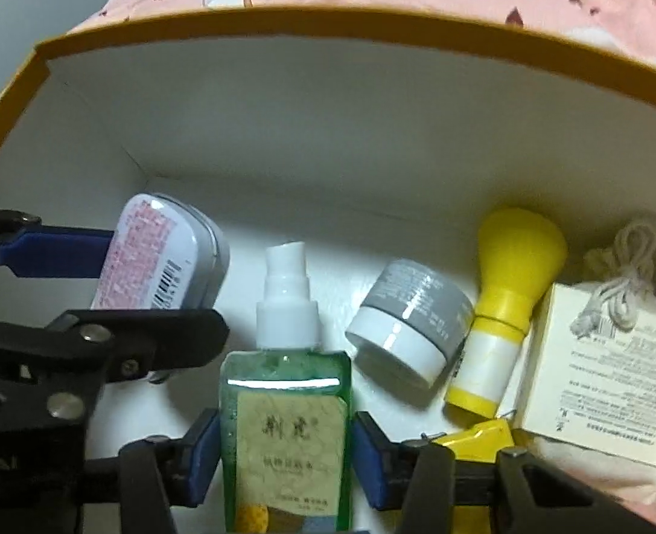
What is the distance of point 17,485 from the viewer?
0.062 meters

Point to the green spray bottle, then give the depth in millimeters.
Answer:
(286, 427), 128 millimeters

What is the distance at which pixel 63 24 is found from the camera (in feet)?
3.527

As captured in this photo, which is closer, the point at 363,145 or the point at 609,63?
the point at 609,63

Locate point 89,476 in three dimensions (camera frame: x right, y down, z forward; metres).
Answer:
(-0.052, 0.045, 0.082)

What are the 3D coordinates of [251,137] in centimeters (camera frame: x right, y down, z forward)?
(-3.2, -5.6, 19.0)

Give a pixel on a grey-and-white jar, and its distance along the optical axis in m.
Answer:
(410,325), 0.153 m

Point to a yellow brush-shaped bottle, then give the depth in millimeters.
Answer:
(507,307), 162 millimeters

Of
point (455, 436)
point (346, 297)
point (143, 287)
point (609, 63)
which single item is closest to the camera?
point (609, 63)

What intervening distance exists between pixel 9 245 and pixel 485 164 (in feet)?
0.542

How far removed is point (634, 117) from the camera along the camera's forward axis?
106 millimetres

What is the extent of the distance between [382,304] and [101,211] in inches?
6.21

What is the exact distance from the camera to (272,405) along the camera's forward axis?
13.0 centimetres

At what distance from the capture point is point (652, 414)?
13.1 centimetres

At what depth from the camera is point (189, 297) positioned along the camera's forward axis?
0.414 feet

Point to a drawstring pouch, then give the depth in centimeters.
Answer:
(621,264), 15.2 centimeters

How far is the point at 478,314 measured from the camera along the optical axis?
16.7 centimetres

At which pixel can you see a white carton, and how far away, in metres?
[609,385], 0.139 metres

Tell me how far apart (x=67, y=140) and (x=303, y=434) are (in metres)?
0.171

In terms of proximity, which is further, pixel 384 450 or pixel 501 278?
pixel 501 278

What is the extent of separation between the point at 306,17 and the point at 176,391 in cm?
16.4

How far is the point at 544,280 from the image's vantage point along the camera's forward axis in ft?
0.528
